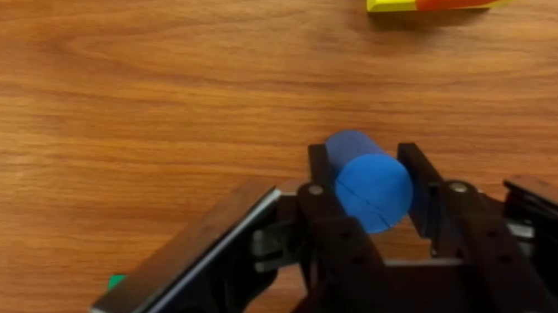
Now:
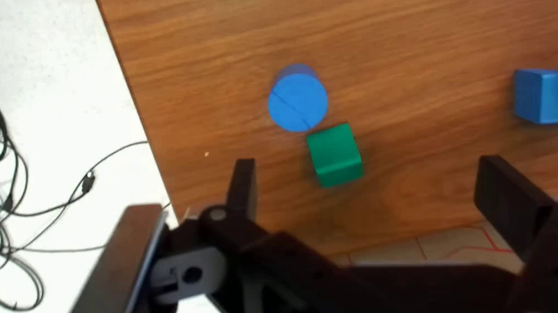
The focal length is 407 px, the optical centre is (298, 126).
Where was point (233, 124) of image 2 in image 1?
[34, 229]
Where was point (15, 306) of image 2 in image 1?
out of view
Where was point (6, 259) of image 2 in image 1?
out of view
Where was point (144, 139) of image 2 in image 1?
hidden
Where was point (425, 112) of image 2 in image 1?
hidden
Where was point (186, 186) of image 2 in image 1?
out of view
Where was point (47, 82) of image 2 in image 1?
hidden
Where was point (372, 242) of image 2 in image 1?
out of view
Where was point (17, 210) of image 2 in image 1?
out of view
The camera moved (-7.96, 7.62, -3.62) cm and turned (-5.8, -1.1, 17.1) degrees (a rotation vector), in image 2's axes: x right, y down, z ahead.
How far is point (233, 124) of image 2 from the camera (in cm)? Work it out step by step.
Same point in image 1: (34, 229)
Lens distortion: small
Without the rotation = (34, 229) rotated by (5.8, 1.1, -17.1) degrees = (86, 254)
Disparity in x = 86 - 233 = -147 px
Pixels from centre = 86 - 298 = -212 px
Depth = (focal length · move right - pixels from centre · move ahead) / disparity = (407 · (-7.96) - (-212) · (-3.62)) / (-147) = (-3239.72 - 767.44) / (-147) = -4007.16 / (-147) = 27.3 cm
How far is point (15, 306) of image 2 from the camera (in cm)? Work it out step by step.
Same point in image 1: out of view, so can't triangulate
Depth ≈ 121.3 cm
